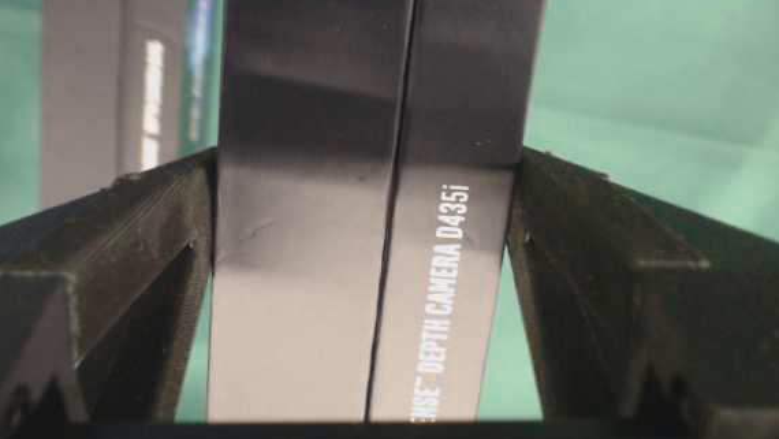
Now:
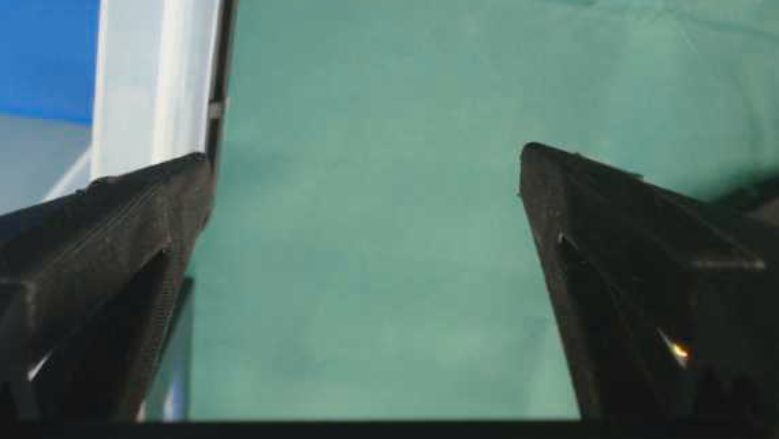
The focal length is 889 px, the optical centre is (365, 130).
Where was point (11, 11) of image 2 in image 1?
out of view
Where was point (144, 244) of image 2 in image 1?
on the gripper
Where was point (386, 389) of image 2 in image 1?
[645, 57]
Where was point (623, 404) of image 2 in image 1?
on the gripper
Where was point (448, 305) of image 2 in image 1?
out of view
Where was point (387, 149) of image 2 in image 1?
out of view
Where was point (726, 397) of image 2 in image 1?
on the gripper
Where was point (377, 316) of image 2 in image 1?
out of view
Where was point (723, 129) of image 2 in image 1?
out of view
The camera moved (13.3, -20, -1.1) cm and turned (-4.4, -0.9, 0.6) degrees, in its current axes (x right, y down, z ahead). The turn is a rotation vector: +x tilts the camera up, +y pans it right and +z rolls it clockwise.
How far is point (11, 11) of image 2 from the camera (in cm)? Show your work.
Same point in image 1: out of view, so can't triangulate
Estimated depth ≈ 35.1 cm
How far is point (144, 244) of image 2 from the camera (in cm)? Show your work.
Same point in image 1: it moves with the camera, so can't triangulate
Estimated depth ≈ 13.3 cm
